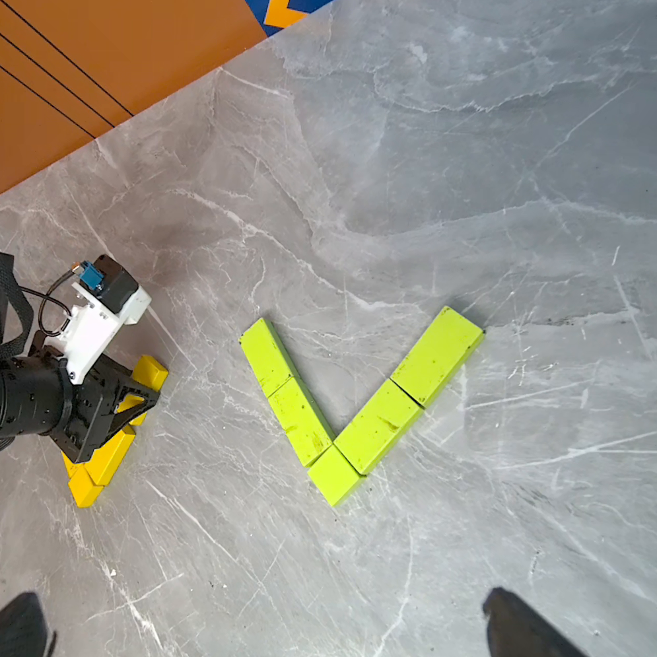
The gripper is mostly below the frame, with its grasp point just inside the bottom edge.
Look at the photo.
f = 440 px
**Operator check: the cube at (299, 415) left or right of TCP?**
right

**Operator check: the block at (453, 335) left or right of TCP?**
right

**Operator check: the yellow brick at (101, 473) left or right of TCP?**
left

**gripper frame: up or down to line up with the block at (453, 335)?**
down

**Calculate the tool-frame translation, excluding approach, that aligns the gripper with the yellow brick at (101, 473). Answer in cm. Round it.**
left: 17 cm, down: 21 cm

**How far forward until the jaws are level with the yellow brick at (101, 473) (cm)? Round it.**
30 cm

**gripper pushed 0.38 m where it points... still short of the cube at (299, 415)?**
no

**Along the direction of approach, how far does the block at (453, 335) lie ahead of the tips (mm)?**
213 mm

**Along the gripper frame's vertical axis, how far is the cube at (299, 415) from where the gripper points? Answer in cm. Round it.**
down: 10 cm

